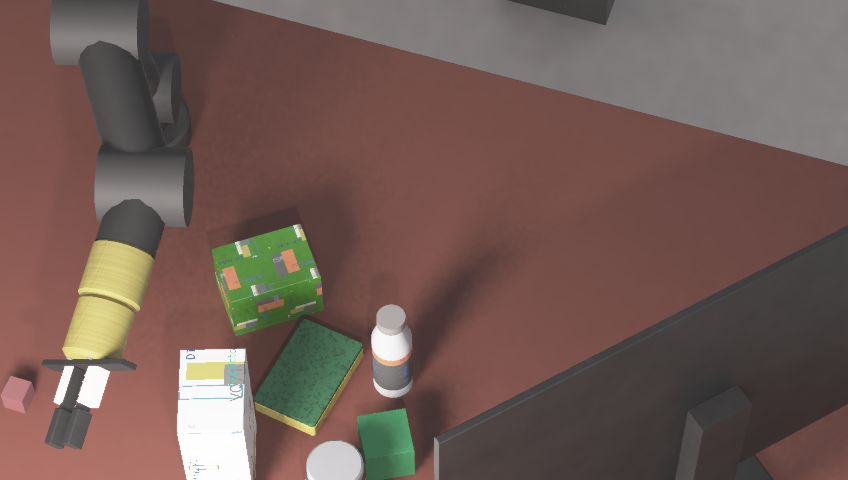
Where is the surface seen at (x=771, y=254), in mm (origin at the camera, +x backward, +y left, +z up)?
(-2483, -389, -16)

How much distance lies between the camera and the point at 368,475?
2316mm

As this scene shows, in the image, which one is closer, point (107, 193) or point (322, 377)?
point (107, 193)

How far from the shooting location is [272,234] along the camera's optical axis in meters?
2.418

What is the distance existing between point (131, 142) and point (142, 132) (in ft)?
0.051

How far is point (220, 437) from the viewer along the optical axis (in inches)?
86.39

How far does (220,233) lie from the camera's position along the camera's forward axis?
8.215 ft

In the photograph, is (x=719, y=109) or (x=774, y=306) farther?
(x=719, y=109)

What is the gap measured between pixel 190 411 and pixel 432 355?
1.077ft

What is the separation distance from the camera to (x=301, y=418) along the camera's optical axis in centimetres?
234.2

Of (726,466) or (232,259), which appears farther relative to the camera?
(232,259)

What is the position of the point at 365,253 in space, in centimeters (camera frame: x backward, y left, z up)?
(-248.7, 6.6, -1.5)

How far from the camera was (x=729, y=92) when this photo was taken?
3.539 metres

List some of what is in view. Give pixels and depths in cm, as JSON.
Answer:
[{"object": "block", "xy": [18, 394], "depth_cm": 236.0}, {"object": "bottle", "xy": [392, 352], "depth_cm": 230.7}]

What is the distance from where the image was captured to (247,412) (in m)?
2.243

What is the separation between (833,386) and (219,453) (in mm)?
616

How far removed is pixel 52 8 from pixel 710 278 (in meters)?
0.782

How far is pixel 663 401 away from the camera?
6.596ft
